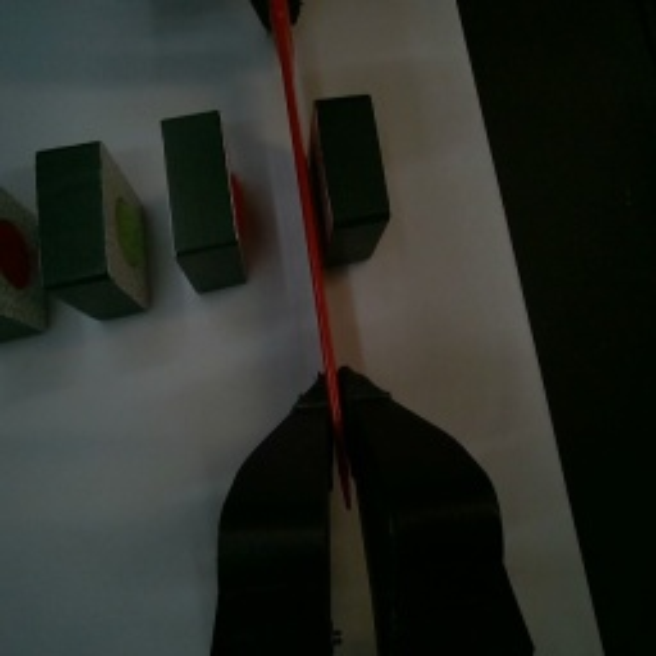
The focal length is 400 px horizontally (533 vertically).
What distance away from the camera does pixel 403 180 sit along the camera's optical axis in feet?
0.52

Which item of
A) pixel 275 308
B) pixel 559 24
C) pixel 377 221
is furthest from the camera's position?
pixel 559 24

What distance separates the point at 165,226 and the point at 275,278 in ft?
0.15

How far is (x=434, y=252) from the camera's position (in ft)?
0.51

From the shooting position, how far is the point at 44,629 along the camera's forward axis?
0.415ft

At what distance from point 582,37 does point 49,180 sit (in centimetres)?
21.5

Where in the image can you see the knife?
[306, 206]

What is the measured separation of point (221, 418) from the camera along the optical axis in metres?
0.14

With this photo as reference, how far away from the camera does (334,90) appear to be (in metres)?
0.16

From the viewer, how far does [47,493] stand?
0.437 ft

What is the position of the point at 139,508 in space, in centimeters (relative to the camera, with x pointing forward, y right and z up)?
(13.4, -6.5, -4.6)

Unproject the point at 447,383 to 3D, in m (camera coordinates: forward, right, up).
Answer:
(0.146, 0.043, -0.015)

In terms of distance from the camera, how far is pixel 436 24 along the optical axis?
17.2cm

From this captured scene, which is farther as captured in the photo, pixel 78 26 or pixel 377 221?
pixel 78 26

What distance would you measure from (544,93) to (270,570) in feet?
0.59

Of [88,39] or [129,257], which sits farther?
[88,39]

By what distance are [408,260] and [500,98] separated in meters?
0.07

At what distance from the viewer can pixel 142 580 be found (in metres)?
0.13
